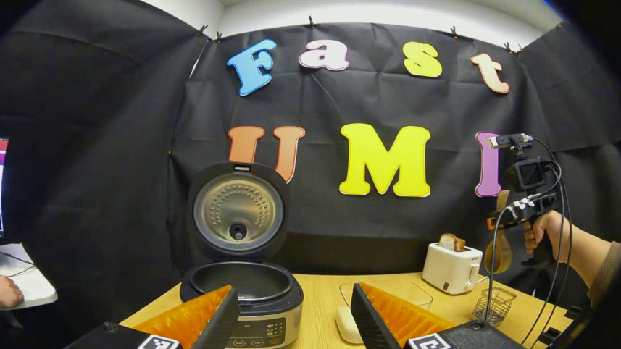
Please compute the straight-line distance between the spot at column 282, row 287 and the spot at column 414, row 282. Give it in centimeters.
54.3 cm
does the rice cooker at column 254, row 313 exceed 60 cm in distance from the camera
no
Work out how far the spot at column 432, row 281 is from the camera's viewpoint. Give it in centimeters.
61.7 cm
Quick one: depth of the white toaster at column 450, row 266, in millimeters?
552 mm
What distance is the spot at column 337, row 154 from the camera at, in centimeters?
82.6 cm
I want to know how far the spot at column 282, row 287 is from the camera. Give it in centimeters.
36.7 cm
